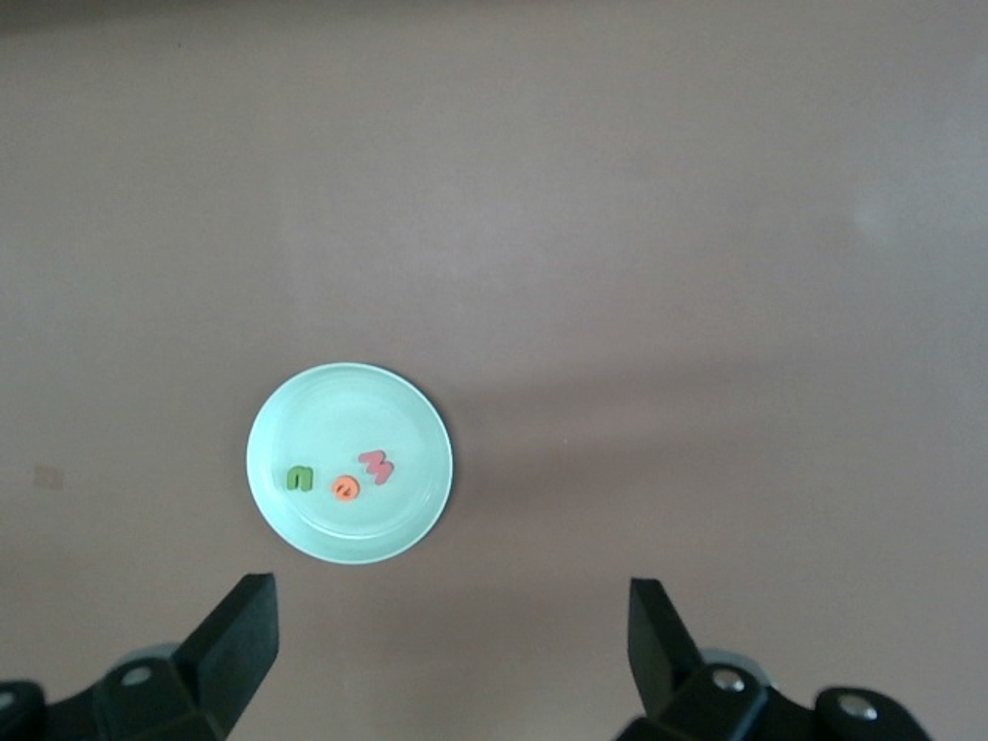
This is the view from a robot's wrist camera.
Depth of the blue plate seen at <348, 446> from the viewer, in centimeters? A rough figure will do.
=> 59 centimeters
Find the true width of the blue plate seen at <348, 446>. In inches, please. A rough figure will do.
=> 8 inches
